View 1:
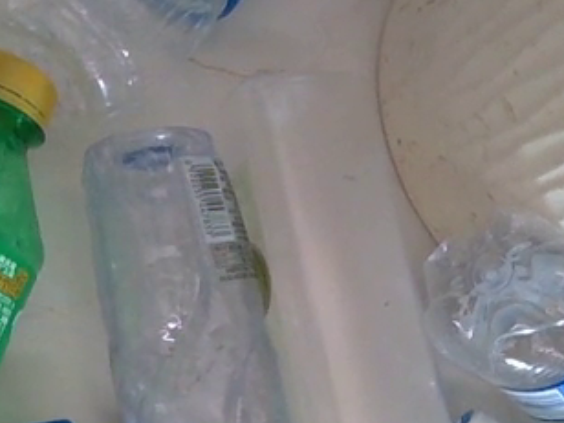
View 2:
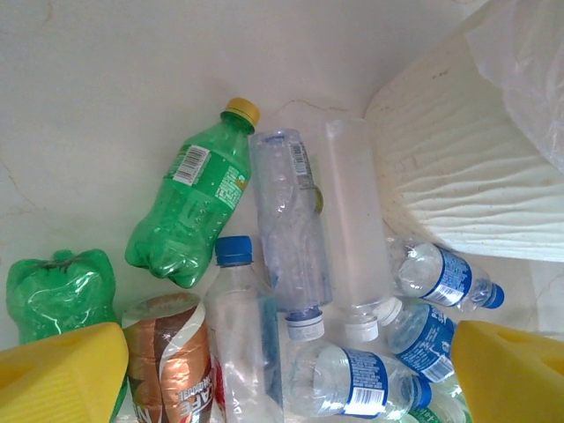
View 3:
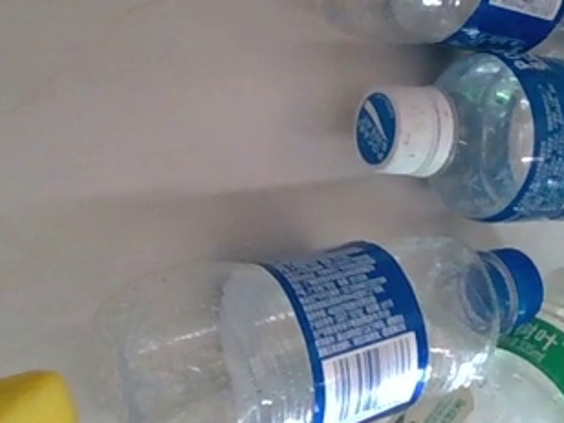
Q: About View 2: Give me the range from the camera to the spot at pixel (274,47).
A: Approximately 35.5 cm.
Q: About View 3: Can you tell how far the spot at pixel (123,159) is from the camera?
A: 23.4 cm from the camera.
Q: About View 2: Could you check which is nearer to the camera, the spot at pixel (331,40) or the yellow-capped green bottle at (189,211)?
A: The yellow-capped green bottle at (189,211), it seems.
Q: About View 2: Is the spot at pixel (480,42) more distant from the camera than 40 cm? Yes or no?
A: no
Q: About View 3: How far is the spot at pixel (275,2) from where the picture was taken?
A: Its depth is about 25.5 cm.
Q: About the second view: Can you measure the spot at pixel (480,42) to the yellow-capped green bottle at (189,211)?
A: About 23.7 cm, straight-line.
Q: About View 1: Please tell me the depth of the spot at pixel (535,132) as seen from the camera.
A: Roughly 22.7 cm from the viewpoint.
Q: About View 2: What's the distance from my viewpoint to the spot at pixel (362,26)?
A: 40.3 cm.
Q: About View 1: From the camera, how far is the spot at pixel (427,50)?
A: Around 29.1 cm.
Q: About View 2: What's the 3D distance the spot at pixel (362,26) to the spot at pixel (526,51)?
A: I'd say 25.0 cm.
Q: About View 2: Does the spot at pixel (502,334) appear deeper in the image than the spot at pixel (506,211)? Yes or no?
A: no
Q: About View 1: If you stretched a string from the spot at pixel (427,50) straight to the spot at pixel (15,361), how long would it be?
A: About 19.3 cm, straight-line.
